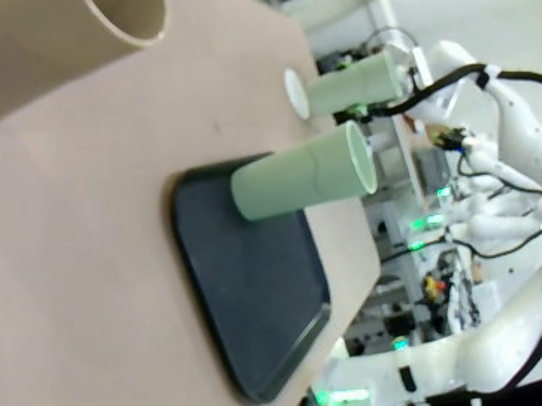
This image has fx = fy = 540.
Query: For pixel (408, 203) and pixel (230, 296), how much farther from the camera is the first? Give it in millimeters.
Result: 2045
Query: Tell me how far it is between pixel (408, 203) and pixel (518, 335). Give it in millimeters.
Result: 1720
Query: Of the two, pixel (518, 335) and pixel (33, 405), which one is farther back?
Result: pixel (518, 335)
Query: Which is at a greater distance from the camera, pixel (176, 39) or pixel (38, 363)?
Result: pixel (176, 39)
Query: What distance separates pixel (230, 296) from pixel (359, 373)? Give it in millimeters.
Result: 575
Query: What's the depth of pixel (359, 373) in this frame? Give it in millimeters.
Result: 1053
